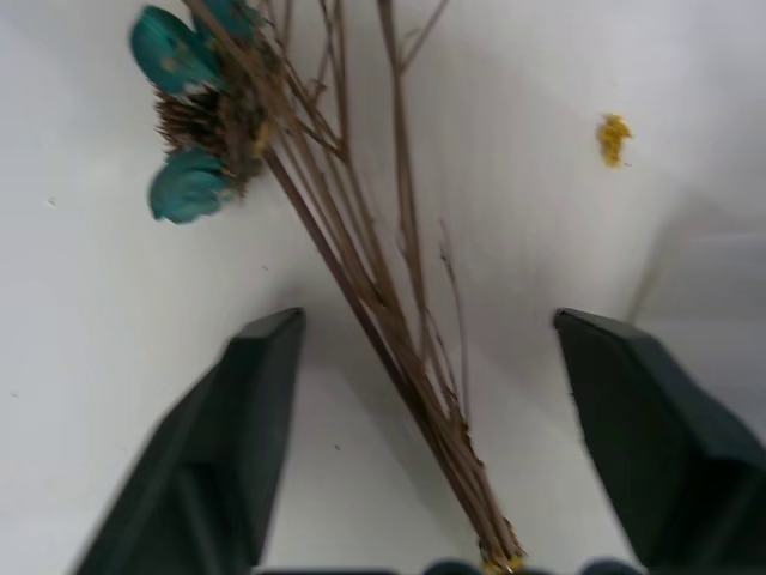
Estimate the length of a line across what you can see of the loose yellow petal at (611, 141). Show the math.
Real span: about 1.3 cm
Edges: (604, 160), (621, 119)
Apparent span = sqrt((621 - 604)^2 + (160 - 119)^2) = 44 px
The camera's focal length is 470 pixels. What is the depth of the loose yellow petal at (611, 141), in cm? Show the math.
Depth = focal length * real span / apparent span = 470 * 1.3 / 44 = 13.9 cm
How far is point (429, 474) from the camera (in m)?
0.114
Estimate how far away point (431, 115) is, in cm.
12.3
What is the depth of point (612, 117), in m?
0.133
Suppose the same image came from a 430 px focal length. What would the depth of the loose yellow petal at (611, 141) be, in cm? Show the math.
Depth = focal length * real span / apparent span = 430 * 1.3 / 44 = 12.7 cm
